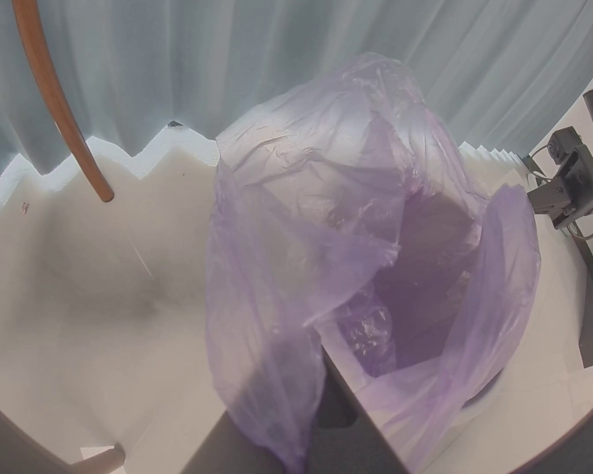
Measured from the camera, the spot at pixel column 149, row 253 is 13.0 inches away.
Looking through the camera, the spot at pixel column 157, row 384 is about 9.7 inches away.
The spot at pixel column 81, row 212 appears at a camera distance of 12.6 inches.
